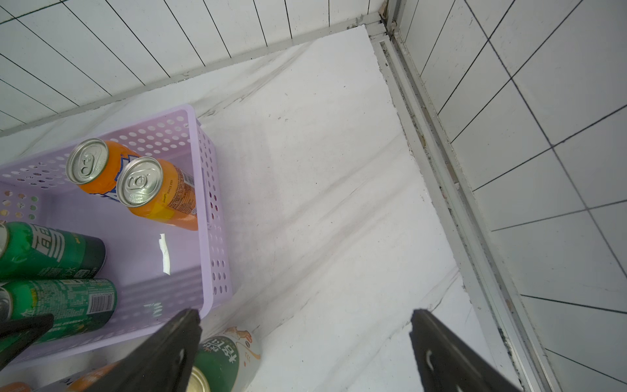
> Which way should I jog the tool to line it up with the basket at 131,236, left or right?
left
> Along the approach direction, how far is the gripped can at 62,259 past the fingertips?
15.0 centimeters
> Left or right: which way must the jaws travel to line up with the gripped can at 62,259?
left
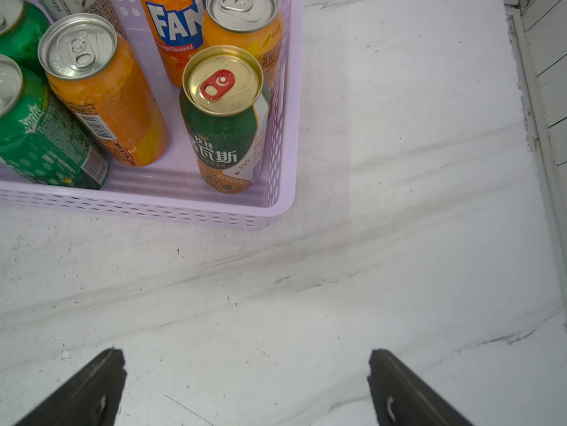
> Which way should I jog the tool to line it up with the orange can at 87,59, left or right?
left
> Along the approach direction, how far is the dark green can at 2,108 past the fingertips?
11.2 centimeters
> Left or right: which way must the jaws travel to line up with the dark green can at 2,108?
left
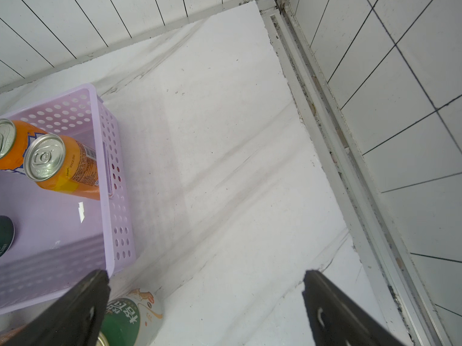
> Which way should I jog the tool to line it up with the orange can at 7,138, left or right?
left
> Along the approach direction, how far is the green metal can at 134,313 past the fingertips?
6.8 centimeters
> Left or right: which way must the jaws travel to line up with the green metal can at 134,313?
left
